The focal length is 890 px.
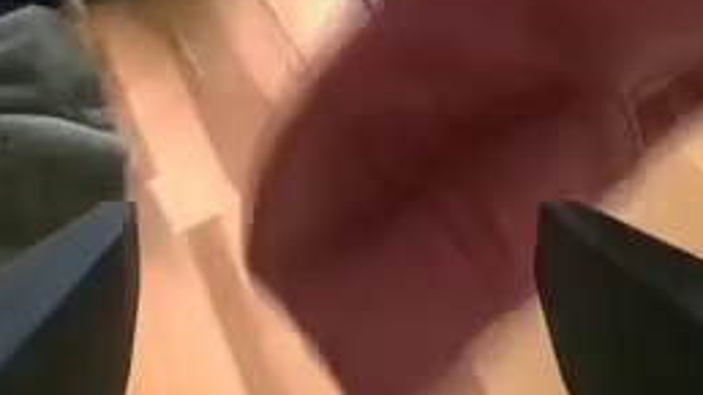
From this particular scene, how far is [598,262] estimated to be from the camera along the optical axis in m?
0.10

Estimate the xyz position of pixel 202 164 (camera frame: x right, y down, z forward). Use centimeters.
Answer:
(-7.9, -1.8, 46.5)

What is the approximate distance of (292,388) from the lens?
1.260 feet

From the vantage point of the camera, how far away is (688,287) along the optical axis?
0.280 ft

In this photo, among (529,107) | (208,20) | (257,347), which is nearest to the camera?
(529,107)

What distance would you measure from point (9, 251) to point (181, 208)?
0.09 meters

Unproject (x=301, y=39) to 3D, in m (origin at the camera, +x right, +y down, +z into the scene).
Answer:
(-0.030, -0.093, 0.512)

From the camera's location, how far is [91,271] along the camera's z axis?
0.271ft

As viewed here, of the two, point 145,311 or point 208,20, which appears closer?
point 145,311

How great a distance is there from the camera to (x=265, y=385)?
15.22 inches

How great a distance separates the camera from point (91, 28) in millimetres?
550

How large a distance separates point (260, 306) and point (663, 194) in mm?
186

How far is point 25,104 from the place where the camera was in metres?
0.43

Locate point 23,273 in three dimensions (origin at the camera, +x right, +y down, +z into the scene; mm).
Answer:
(-31, 7, 81)

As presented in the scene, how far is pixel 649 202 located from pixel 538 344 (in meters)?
0.09

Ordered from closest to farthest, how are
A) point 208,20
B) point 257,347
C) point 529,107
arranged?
point 529,107
point 257,347
point 208,20

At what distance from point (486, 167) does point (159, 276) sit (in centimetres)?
32.1

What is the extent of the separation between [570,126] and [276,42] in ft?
1.31

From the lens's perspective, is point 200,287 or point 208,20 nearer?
point 200,287

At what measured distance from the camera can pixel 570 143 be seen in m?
0.13

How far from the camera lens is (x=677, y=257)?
0.09 meters

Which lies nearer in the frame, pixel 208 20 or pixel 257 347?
pixel 257 347

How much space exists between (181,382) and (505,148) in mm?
295
